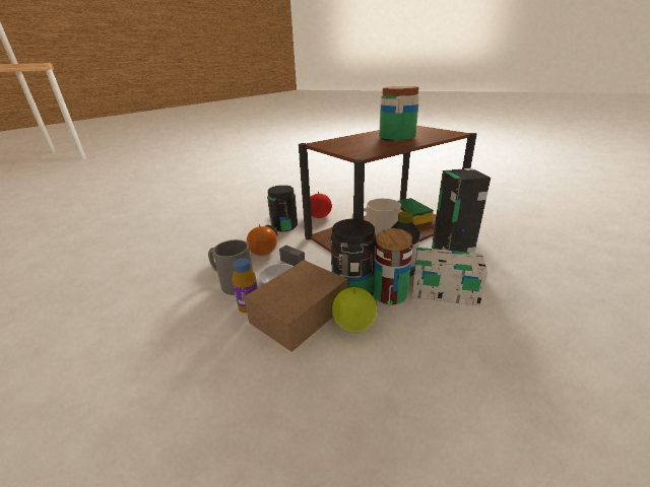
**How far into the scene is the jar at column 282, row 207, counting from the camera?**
892 mm

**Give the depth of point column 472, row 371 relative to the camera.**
498 mm

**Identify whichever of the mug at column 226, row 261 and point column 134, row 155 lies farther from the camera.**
Point column 134, row 155

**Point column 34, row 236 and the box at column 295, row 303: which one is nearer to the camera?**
The box at column 295, row 303

